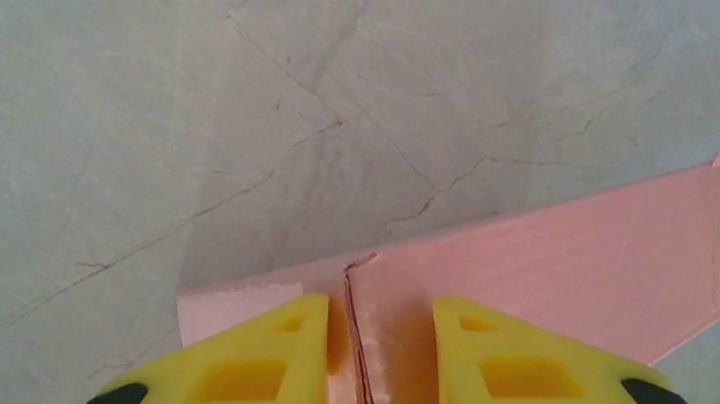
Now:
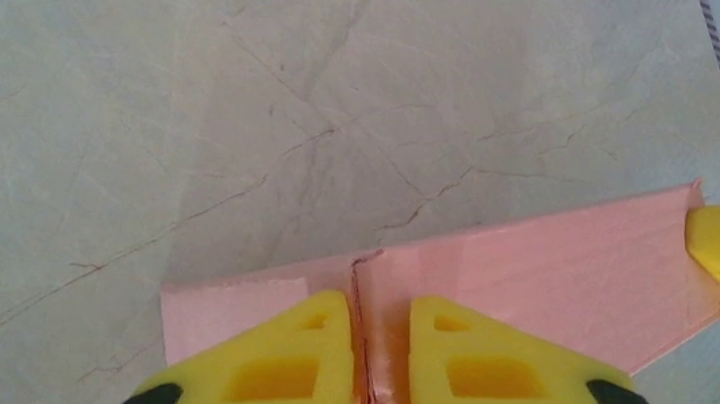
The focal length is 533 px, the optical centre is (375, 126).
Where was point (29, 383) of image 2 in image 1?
[40, 380]
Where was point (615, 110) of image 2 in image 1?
[636, 93]
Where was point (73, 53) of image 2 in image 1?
[75, 52]
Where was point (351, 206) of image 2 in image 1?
[361, 199]
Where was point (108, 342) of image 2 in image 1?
[117, 340]
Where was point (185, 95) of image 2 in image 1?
[190, 91]
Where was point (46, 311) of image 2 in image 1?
[55, 310]
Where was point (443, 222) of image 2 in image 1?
[455, 213]
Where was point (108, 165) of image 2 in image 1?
[113, 164]
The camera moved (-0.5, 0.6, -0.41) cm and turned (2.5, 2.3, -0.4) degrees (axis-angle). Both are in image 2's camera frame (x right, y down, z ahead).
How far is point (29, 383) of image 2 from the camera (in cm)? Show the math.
Same point in image 1: (40, 380)
Lens distortion: small
With the camera's turn undone = (40, 380) rotated by (-2.5, -2.3, 0.4) degrees = (-1, 414)
Parallax in y = 414 - 383 = 31 px
Pixels from centre = 414 - 126 = 288 px
Depth = (focal length × move down - pixels from centre × move ahead) / parallax = (533 × 0.6 - 288 × (-0.41)) / 31 = (319.8 - (-118.08)) / 31 = 437.88 / 31 = 14.1 cm
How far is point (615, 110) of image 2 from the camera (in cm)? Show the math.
Same point in image 1: (636, 93)
Lens distortion: small
With the camera's turn undone = (636, 93) rotated by (-2.5, -2.3, 0.4) degrees = (610, 118)
Parallax in y = 118 - 110 = 8 px, too small to triangulate
Depth ≈ 36.8 cm
